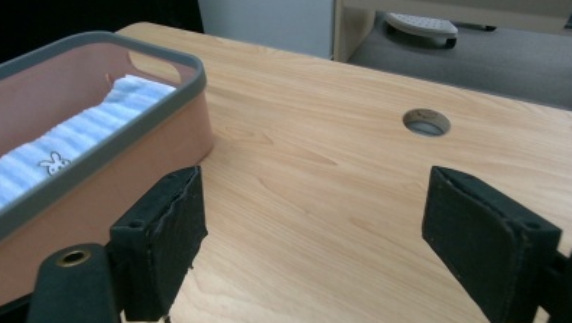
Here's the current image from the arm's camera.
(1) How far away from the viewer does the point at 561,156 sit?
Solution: 29.4 cm
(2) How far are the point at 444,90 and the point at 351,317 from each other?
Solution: 30.1 cm
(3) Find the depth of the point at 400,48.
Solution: 166.1 cm
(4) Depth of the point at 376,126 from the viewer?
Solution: 34.1 cm
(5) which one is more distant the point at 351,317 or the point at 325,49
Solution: the point at 325,49
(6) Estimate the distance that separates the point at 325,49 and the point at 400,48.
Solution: 47.5 cm
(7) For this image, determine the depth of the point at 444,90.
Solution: 38.2 cm
